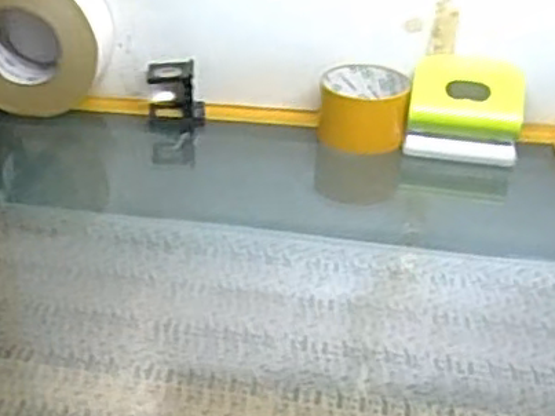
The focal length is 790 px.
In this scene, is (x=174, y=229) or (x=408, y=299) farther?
(x=174, y=229)

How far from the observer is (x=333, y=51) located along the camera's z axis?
2.580 ft

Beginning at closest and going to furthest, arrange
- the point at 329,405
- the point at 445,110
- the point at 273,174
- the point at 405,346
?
the point at 329,405 < the point at 405,346 < the point at 445,110 < the point at 273,174

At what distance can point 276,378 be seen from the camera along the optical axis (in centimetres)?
47.6

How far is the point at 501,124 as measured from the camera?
71.9 cm

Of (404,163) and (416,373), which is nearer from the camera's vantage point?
(416,373)

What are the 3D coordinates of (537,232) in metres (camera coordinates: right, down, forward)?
(0.290, 0.027, 0.899)

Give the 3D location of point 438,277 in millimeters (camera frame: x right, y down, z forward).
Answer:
(115, 50, 574)

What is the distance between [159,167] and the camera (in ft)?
2.672

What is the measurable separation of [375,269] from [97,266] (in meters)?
0.201

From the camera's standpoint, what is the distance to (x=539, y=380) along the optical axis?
0.489 m

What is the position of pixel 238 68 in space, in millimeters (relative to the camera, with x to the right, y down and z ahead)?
(-39, -141, 801)

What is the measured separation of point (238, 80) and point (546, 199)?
1.175ft

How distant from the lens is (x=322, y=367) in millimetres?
487

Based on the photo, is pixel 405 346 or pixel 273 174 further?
pixel 273 174

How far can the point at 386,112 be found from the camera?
0.736m

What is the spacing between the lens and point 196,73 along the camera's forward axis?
0.798 meters

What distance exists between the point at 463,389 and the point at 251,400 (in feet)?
0.415

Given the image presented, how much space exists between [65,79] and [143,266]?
0.268 m

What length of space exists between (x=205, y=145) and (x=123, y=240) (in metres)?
0.245

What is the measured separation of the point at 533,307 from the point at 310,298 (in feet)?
0.498

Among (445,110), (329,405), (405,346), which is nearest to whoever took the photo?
(329,405)

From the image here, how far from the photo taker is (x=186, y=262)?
57.6cm
